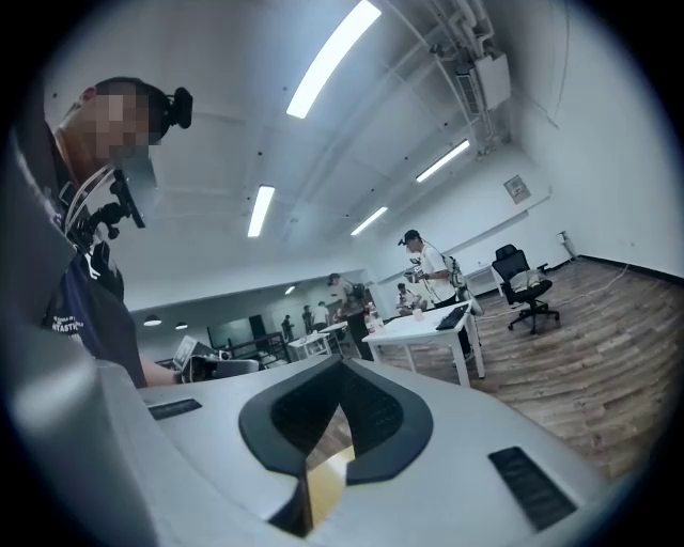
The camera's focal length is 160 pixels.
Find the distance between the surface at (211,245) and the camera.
3.88 m
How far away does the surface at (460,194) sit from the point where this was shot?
3.99 m
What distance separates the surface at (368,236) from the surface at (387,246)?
1.09 m
